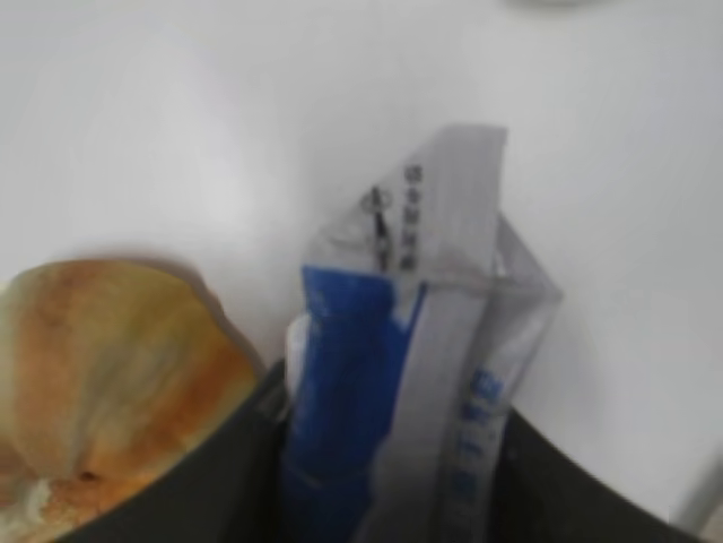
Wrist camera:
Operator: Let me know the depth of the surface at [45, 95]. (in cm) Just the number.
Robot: 16
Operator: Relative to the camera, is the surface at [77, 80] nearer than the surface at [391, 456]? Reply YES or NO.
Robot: NO
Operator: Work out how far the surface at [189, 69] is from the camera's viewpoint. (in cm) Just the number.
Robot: 16
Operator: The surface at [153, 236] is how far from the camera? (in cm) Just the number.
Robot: 16
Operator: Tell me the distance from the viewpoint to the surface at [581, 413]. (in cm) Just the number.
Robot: 18
